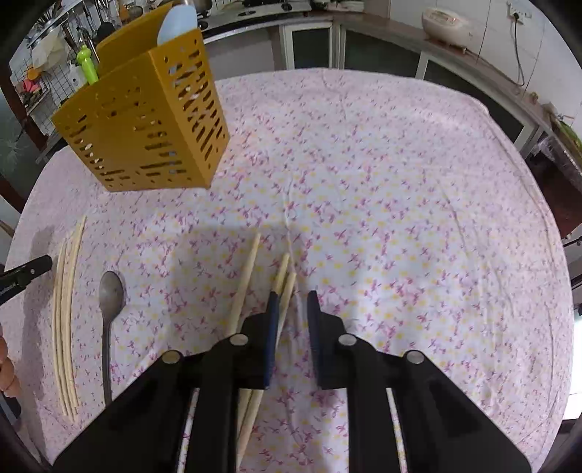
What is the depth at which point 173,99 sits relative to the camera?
0.374ft

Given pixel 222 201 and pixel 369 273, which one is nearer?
pixel 369 273

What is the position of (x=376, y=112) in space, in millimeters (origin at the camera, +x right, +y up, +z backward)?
(101, 151, -224)

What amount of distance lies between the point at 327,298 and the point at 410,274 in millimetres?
62

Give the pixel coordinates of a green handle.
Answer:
(87, 65)

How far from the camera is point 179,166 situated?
166 mm

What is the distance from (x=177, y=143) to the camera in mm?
143

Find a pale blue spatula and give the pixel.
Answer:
[176,22]

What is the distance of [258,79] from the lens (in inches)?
11.03

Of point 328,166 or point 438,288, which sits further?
point 328,166

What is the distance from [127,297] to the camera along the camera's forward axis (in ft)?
0.474

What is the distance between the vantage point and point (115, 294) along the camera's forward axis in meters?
0.139

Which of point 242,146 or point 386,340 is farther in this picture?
point 242,146

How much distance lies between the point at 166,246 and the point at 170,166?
0.068 metres

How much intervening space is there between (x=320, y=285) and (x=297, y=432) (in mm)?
100

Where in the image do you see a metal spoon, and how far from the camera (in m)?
(110, 291), 0.138 m

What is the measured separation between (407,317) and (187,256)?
0.541ft

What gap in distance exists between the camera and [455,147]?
19.8cm

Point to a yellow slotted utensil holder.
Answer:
(145,127)

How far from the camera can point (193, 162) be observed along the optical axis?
16.2cm

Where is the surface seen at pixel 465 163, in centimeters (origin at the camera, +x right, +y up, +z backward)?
(19.7, 8.6, -18.7)
